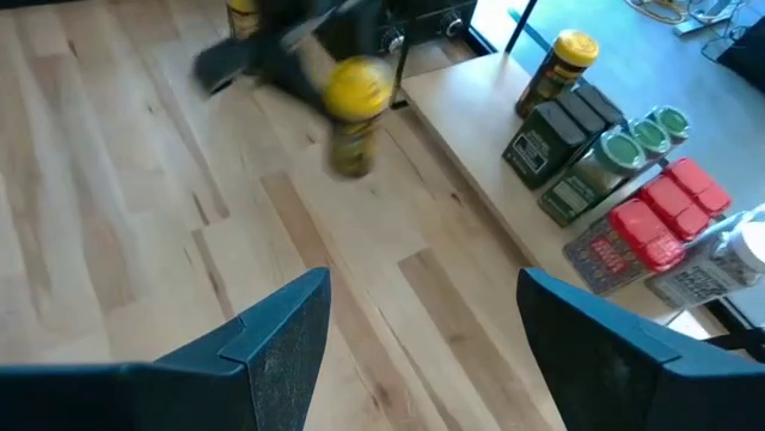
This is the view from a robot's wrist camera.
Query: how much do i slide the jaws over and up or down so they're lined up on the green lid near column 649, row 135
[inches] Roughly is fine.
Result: Right 9 in and up 0 in
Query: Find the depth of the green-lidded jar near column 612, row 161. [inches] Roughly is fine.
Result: Roughly 14 in
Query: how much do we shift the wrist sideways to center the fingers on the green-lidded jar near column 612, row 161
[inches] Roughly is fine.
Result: Right 7 in
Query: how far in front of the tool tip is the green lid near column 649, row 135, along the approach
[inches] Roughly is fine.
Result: Roughly 11 in
